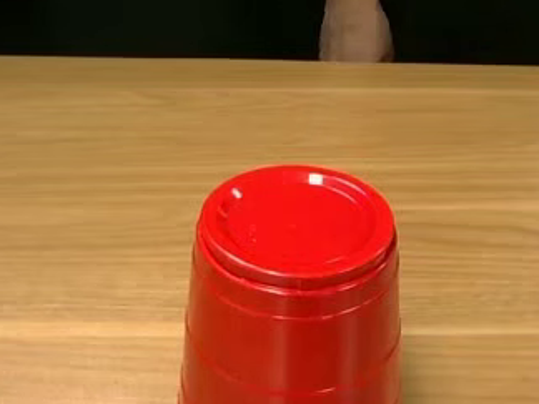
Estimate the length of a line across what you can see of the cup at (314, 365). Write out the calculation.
Real size: about 7.2 cm
Edge pixels: (183, 365), (400, 365)
Apparent size = 400 - 183 = 217 px
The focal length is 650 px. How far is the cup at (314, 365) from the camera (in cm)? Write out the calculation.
Depth = focal length * real size / apparent size = 650 * 7.2 / 217 = 21.6 cm
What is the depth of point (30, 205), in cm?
39.8
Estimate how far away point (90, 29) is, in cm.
64.7
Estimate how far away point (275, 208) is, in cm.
20.8
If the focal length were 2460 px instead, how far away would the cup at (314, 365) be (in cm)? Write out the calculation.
Depth = focal length * real size / apparent size = 2460 * 7.2 / 217 = 81.6 cm
